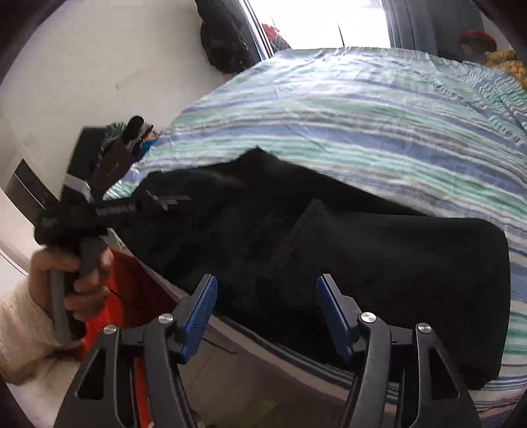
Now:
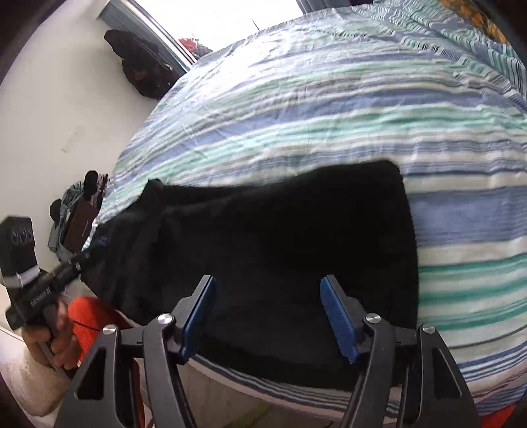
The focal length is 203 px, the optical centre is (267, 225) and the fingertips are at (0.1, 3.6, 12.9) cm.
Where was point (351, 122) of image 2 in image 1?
[465, 184]
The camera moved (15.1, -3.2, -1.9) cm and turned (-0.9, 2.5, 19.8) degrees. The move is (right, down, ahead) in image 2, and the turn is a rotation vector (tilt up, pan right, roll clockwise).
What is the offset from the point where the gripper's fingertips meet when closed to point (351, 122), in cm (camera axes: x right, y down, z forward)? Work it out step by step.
Same point in image 1: (465, 184)
Lens distortion: too large to triangulate
Depth: about 21.7 cm
Right of the camera: about 10.8 cm
Down from the camera: about -13.1 cm
Offset = (right, down, depth) - fingertips = (10.8, -13.1, 21.7) - (0.1, 3.6, 12.9) = (10.7, -16.7, 8.8) cm
If I closed now, would that point be between the fingertips? no
